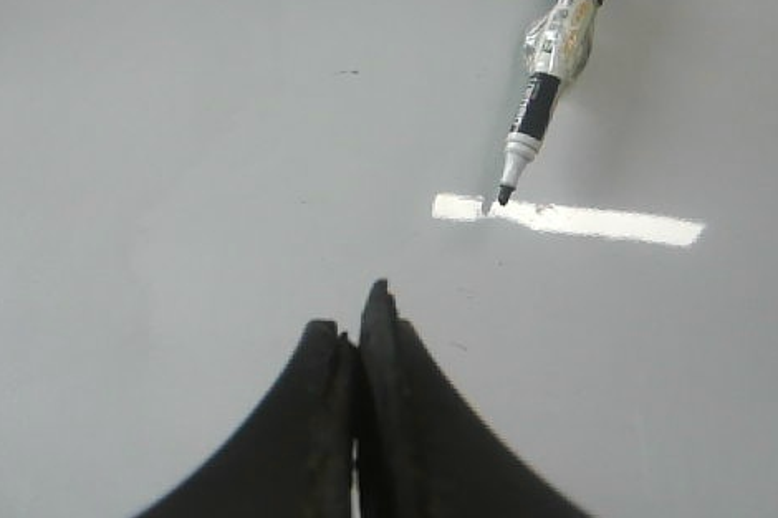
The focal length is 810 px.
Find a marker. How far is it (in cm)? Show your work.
Pixel: (557, 43)
Opposite edges: (525, 42), (580, 69)
Span in pixels = √((580 − 525)² + (69 − 42)²) = 61 px
Actual span ≈ 2.7 cm
Distance from the camera = focal length × actual span ÷ span in pixels = 810 × 2.7 ÷ 61 = 35.9 cm
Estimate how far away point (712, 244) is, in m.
0.362
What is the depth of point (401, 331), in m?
0.115
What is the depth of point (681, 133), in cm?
36.7
